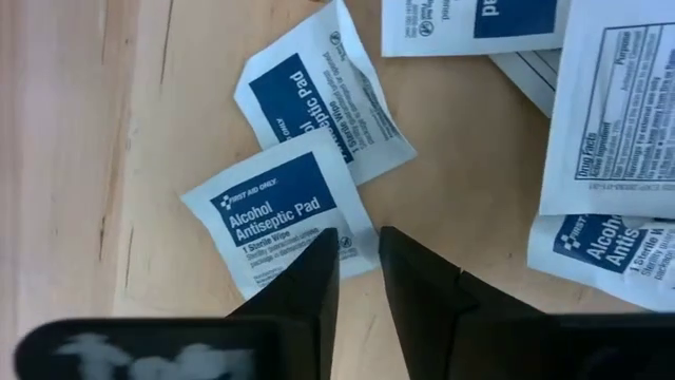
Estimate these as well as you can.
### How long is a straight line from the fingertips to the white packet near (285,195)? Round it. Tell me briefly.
The white packet near (285,195) lies roughly 0.03 meters from the fingertips.

